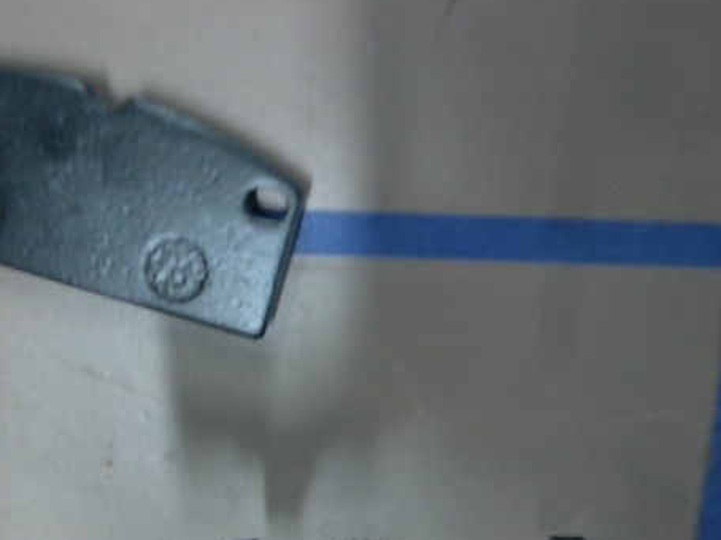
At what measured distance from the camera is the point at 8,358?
17.0 centimetres

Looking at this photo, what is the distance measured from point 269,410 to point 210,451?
1.8 centimetres

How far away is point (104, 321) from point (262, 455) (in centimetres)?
4.9

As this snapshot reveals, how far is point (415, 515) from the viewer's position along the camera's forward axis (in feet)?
0.580

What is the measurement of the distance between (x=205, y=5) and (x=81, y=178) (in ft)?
0.148

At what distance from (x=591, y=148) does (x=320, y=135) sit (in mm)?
60

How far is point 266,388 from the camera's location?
17.2 cm

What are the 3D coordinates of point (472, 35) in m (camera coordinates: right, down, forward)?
(0.024, -0.050, 0.161)

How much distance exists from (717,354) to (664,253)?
27 mm

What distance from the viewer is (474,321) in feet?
0.557

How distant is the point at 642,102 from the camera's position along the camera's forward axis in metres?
0.163

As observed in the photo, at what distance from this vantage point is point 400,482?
17.6 centimetres

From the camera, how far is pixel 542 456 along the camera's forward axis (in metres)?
0.175

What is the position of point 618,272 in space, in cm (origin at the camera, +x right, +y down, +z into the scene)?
(5.8, 0.1, 16.8)

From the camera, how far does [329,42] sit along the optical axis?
6.32 inches

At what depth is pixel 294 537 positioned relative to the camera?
178 millimetres

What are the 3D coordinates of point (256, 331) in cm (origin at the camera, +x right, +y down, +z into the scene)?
(-2.3, 1.3, 16.1)

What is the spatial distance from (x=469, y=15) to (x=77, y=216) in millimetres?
94
